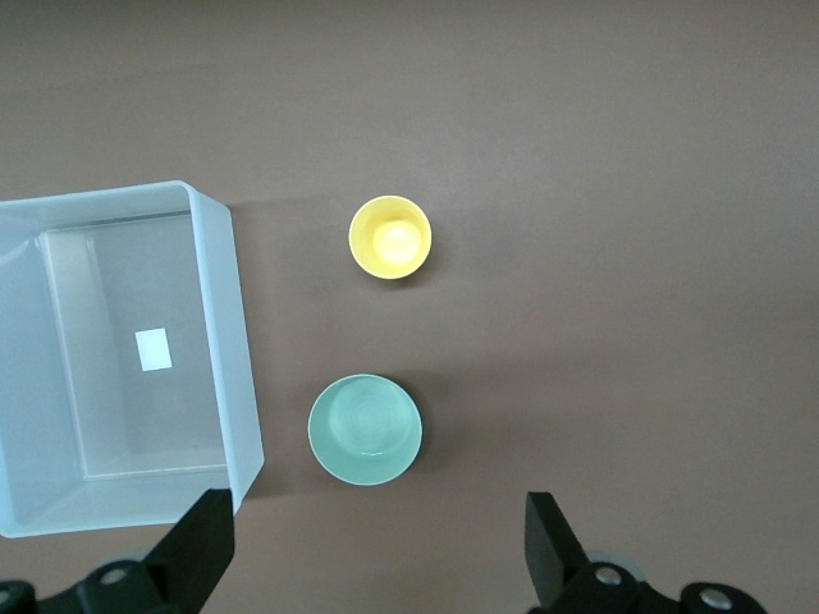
Along the tool axis, the bowl at <365, 421> sits beyond the tool tip by 39 centimetres.
In the left-right direction, the bowl at <365, 421> is displaced from the claw by 4 centimetres left.
